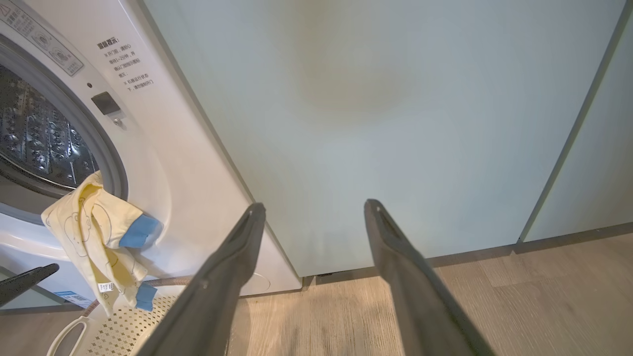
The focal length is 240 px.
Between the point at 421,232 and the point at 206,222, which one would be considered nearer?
the point at 206,222

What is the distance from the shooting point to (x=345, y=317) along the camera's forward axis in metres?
0.49

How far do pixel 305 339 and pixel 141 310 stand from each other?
15.00 inches

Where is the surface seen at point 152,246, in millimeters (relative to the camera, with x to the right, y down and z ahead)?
(-285, 117, 406)

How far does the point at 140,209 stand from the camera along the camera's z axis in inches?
14.67

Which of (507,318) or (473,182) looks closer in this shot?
(473,182)

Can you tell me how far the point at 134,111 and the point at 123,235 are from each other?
22.4 centimetres

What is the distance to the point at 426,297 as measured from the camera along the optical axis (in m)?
0.07

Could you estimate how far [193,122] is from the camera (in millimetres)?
259

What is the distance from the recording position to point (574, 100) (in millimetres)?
258

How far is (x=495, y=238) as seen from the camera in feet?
1.40

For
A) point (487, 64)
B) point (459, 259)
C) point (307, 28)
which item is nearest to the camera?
point (307, 28)

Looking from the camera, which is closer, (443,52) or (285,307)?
(443,52)

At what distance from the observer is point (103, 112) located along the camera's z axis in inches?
10.42

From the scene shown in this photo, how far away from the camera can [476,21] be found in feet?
0.68

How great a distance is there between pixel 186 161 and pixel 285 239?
0.20m

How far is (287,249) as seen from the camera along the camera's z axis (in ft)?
1.37

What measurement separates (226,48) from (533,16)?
0.28 m

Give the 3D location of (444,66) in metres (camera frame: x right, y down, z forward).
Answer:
(0.125, -0.111, 0.231)

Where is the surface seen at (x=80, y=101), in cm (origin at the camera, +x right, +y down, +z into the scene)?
(-26.7, -8.8, 25.5)

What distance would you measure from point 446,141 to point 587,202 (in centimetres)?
31.2

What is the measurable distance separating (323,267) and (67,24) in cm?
46.9

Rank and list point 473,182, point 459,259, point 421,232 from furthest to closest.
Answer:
point 459,259
point 421,232
point 473,182
